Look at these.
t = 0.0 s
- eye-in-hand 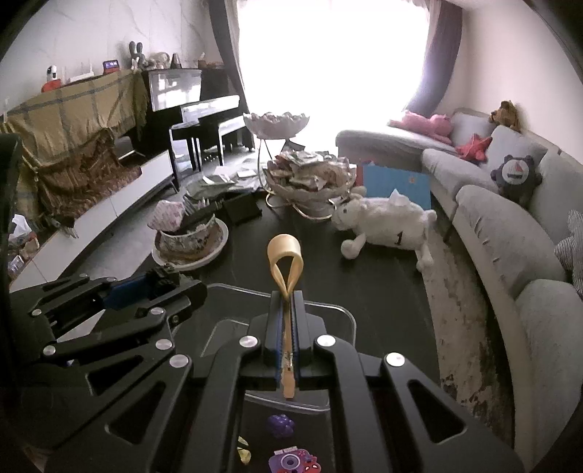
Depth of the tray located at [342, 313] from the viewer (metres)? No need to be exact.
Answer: 0.29
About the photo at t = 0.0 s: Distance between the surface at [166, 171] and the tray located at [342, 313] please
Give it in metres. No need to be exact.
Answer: 1.77
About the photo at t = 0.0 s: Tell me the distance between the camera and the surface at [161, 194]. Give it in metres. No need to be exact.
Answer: 1.77
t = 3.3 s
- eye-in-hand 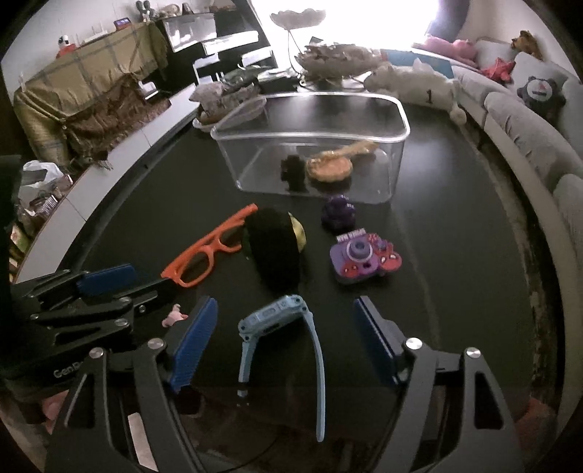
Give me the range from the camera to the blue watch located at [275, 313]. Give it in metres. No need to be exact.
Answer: 0.15
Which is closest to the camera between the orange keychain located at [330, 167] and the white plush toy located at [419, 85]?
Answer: orange keychain
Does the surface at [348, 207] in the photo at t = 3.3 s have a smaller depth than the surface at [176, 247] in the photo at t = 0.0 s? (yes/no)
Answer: Yes
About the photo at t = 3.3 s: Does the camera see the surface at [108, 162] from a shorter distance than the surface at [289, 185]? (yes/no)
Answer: No
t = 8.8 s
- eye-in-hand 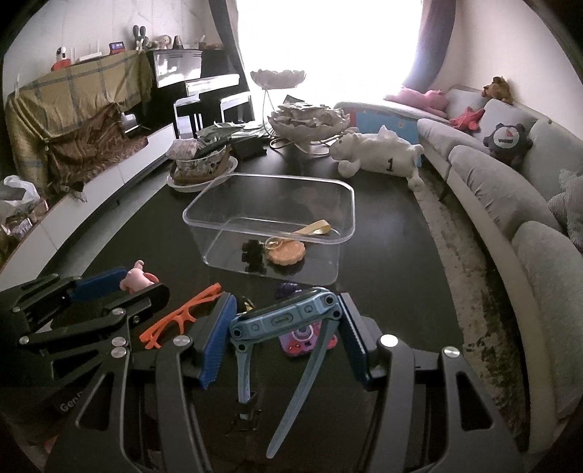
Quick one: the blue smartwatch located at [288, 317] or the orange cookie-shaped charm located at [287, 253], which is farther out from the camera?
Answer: orange cookie-shaped charm
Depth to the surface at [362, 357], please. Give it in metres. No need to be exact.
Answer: 0.07
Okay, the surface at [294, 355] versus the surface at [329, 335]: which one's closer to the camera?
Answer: surface at [329, 335]
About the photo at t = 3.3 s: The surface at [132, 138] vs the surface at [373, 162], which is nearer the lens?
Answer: surface at [373, 162]
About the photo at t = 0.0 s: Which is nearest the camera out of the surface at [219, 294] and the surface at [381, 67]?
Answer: surface at [219, 294]
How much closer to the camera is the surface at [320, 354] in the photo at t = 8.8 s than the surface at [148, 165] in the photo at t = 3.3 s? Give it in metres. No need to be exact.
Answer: 1.30
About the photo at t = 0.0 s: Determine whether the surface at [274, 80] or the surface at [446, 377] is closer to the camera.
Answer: surface at [446, 377]
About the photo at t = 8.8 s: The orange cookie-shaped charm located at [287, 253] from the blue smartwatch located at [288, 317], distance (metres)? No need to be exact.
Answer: 0.19
